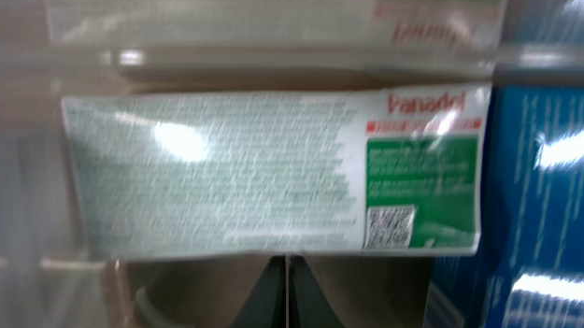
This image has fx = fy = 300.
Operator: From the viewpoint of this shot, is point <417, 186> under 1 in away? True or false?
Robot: false
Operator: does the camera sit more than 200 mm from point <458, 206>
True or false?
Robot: false
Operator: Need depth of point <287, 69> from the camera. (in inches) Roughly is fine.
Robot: 4 in
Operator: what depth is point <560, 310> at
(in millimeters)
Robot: 92 mm
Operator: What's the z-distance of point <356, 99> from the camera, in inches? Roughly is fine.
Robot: 3 in
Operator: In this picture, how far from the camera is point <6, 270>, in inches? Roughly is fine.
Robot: 5 in
